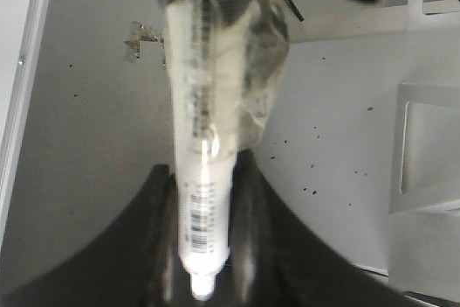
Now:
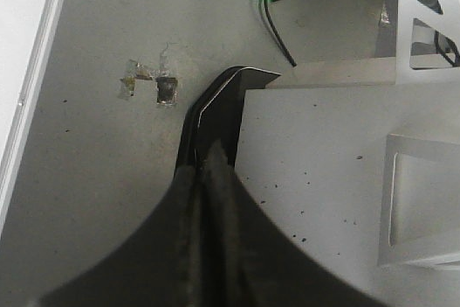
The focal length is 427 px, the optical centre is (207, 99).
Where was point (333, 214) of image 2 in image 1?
[344, 166]
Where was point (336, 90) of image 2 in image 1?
[345, 41]
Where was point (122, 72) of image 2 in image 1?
[127, 34]
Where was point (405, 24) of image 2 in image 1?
out of view
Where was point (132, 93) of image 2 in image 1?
[137, 55]
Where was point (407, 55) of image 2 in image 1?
[419, 0]
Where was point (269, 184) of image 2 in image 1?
[278, 139]
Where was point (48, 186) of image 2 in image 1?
[60, 150]
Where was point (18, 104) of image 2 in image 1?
[19, 63]
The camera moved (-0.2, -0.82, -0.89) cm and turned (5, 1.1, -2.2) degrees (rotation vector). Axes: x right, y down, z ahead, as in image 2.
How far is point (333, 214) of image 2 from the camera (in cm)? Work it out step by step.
In image 1: (344, 166)
Lens distortion: small
Without the rotation = (344, 166) rotated by (-5, -1.1, 2.2) degrees = (334, 209)
Parallax in y = 209 - 214 = -5 px, too small to triangulate
Estimated depth ≈ 57.7 cm
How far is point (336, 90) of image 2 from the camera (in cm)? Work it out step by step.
In image 1: (345, 41)
Lens distortion: small
Without the rotation = (345, 41) rotated by (-5, -1.1, 2.2) degrees = (336, 84)
Parallax in y = 84 - 90 = -6 px, too small to triangulate
Estimated depth ≈ 65.3 cm
